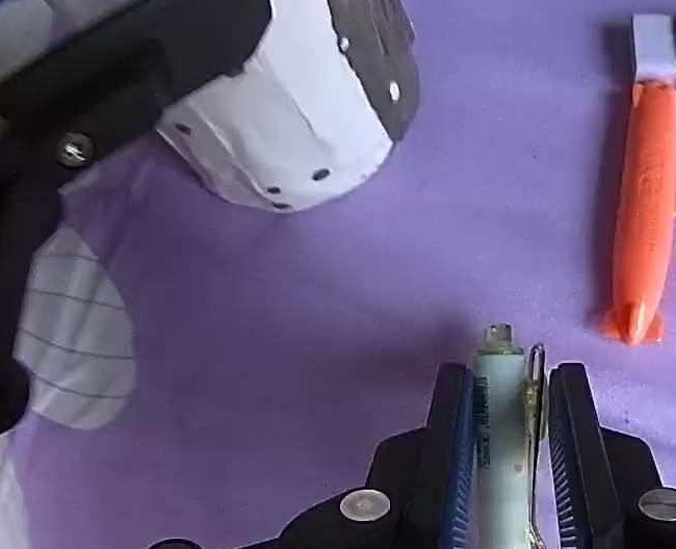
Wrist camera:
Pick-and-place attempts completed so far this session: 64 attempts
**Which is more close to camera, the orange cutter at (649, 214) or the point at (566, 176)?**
orange cutter at (649, 214)

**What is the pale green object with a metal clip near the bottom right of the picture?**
a pen

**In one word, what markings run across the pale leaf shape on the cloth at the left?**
Lines

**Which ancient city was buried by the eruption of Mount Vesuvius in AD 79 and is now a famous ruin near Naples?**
The city was Pompeii.

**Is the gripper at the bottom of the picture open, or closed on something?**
The gripper is closed around a pale green object.

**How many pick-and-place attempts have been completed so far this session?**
64 attempts

